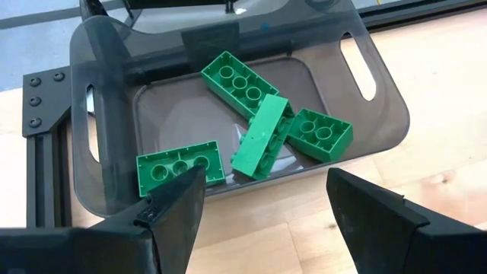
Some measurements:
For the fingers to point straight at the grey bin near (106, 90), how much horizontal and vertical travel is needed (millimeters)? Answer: 124mm to the left, 25mm up
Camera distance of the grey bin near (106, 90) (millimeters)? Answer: ~200mm
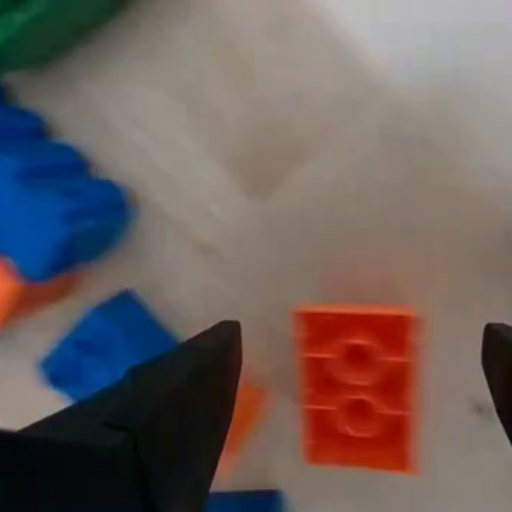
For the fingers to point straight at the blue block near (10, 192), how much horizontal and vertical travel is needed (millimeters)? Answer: 91mm to the left, 30mm up
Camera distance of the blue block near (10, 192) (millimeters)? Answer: ~116mm
